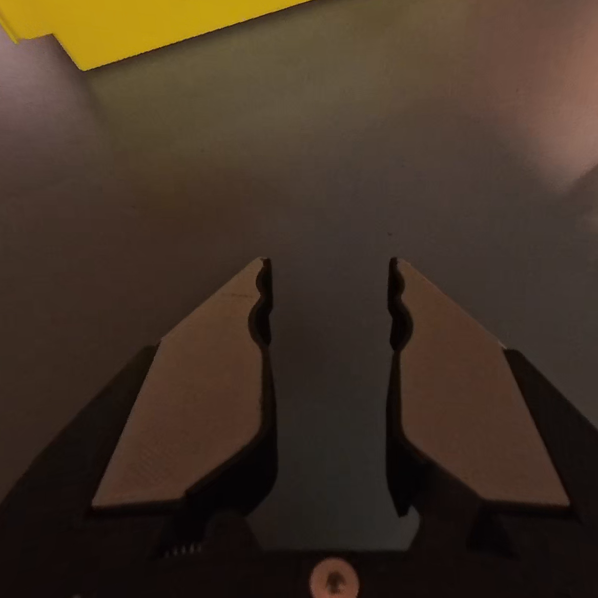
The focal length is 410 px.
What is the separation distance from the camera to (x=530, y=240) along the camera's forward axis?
180 millimetres

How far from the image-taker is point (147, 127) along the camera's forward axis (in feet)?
0.74

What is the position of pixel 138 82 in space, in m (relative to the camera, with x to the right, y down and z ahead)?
(-0.088, -0.122, 0.241)

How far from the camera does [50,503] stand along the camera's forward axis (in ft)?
0.21

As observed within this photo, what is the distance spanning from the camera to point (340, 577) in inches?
2.02

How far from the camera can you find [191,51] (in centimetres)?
24.7

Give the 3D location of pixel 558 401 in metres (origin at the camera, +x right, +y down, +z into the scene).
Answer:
(0.051, 0.020, 0.076)

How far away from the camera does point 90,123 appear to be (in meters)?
0.23

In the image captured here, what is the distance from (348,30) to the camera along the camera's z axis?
0.24 metres

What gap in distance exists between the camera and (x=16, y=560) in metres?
0.06

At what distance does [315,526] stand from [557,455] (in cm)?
10.1

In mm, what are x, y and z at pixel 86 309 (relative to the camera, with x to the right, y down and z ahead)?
(-90, 4, 186)

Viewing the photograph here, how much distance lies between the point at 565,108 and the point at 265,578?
254 millimetres

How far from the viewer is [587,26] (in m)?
0.23
